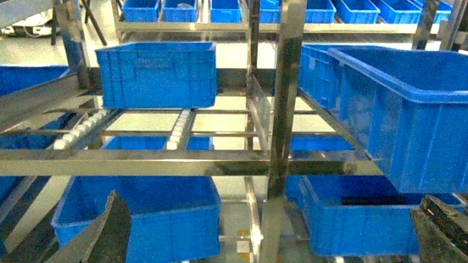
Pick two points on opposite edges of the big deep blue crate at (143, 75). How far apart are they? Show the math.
True span ≈ 31.2 cm
Edge pixels: (101, 75), (216, 75)
Span in pixels = 216 - 101 = 115 px
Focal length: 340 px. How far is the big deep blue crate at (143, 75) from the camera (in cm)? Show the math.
Depth = focal length × true span / span in pixels = 340 × 31.2 / 115 = 92.2 cm
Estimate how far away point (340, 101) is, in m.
0.821
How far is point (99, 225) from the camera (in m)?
0.086
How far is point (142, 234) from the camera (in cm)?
87.2
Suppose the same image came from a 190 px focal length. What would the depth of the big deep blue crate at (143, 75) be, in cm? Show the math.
Depth = focal length × true span / span in pixels = 190 × 31.2 / 115 = 51.5 cm
